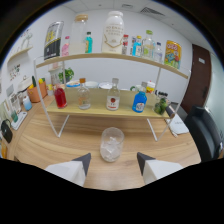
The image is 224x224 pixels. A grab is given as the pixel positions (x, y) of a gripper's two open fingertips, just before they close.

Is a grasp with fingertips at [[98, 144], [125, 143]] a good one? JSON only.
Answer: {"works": true}

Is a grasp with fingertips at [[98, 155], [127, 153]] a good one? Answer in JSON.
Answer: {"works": false, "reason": "slips"}

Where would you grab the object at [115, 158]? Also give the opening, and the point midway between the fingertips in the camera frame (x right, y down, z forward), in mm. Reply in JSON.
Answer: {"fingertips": [[97, 139], [126, 143]], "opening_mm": 83, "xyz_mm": [0, 85, 243]}

